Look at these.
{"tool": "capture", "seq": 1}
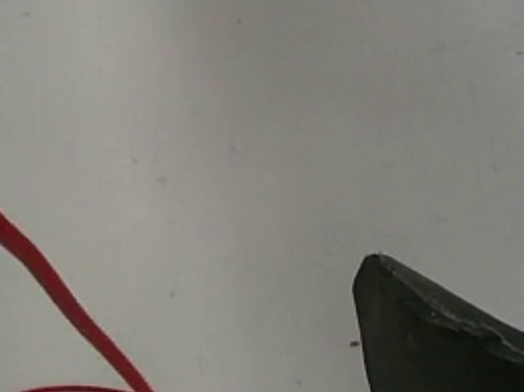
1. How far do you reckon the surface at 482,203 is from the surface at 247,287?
14.2 centimeters
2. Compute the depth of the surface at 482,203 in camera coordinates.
45.2 centimeters
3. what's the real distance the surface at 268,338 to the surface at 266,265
3.9 centimeters
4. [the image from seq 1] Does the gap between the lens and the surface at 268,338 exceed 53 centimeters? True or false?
False
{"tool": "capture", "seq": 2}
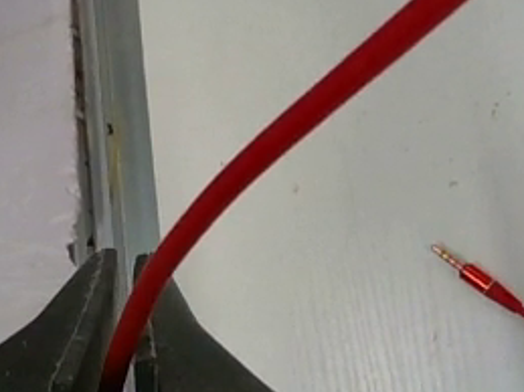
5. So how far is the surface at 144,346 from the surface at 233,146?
27.2 centimeters
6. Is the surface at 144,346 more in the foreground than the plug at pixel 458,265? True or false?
True
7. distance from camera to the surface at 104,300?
11.5 centimeters
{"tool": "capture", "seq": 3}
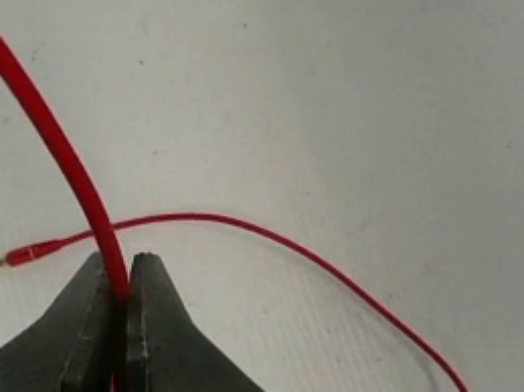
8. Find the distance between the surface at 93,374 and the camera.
10.0 centimeters
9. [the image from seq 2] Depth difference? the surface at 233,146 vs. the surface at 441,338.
5.1 centimeters
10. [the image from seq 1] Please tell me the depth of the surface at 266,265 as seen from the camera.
41.2 centimeters
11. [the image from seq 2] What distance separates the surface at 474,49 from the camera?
33.3 centimeters
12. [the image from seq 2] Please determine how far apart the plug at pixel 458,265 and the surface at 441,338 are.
2.9 centimeters
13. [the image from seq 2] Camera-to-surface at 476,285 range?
31.4 centimeters
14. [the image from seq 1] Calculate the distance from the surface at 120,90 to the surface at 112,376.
17.0 centimeters
